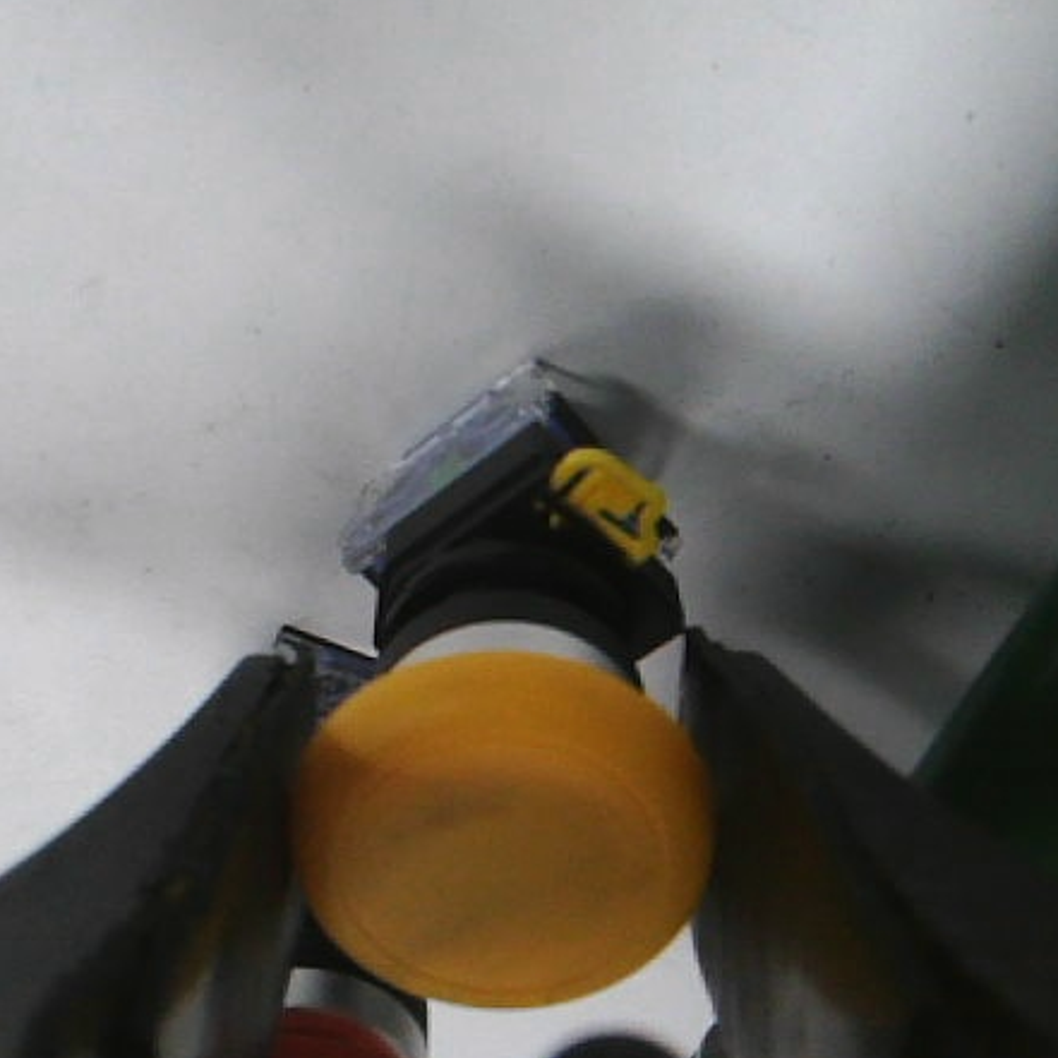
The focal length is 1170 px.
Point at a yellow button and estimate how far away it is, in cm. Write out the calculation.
Pixel: (505, 807)
Endpoints: (296, 830), (711, 830)
Size in the image = 711 − 296 = 415 px
Real size ≈ 3.8 cm
Depth = focal length × real size / size in the image = 1170 × 3.8 / 415 = 10.7 cm
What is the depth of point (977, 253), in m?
0.160
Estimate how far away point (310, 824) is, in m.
0.107
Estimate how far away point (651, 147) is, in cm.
15.3
